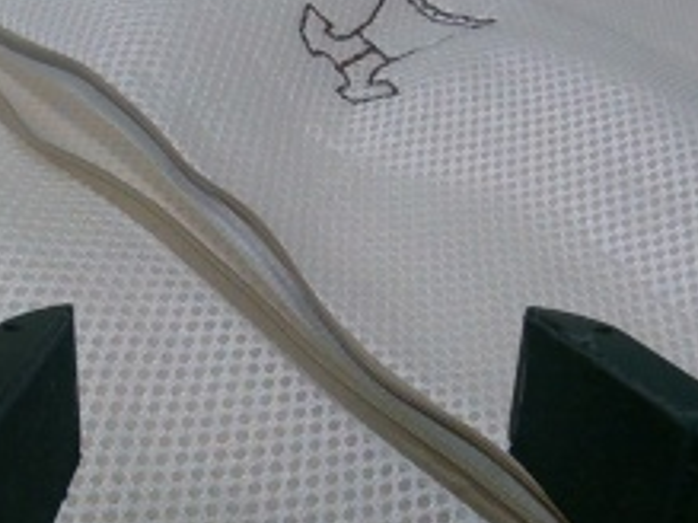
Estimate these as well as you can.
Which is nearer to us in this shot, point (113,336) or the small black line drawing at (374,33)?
point (113,336)
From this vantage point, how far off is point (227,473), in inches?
about 5.8 in
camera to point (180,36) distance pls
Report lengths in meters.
about 0.209 m
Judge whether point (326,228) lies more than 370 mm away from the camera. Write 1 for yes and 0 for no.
0
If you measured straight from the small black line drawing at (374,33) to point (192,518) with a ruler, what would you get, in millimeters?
about 187 mm
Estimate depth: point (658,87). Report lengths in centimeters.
about 25.2 cm
